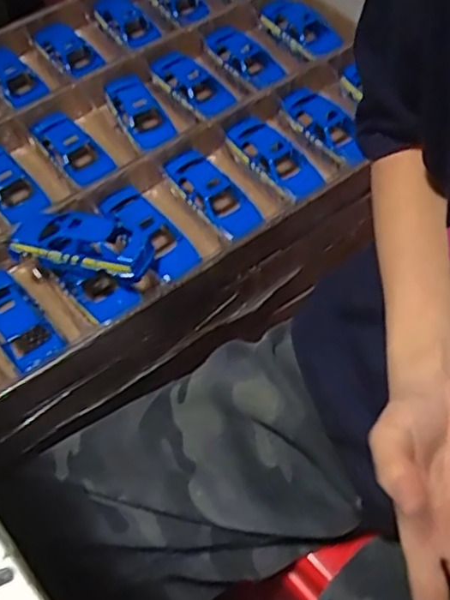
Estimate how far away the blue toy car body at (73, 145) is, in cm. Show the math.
Edge pixels: (41, 119), (100, 178)
Physical size ≈ 9.3 cm
Apparent size = sqrt((100 - 41)^2 + (178 - 119)^2) = 83 px
Focal length ≈ 630 px
Distance from the camera = focal length * physical size / apparent size = 630 * 9.3 / 83 = 70.6 cm
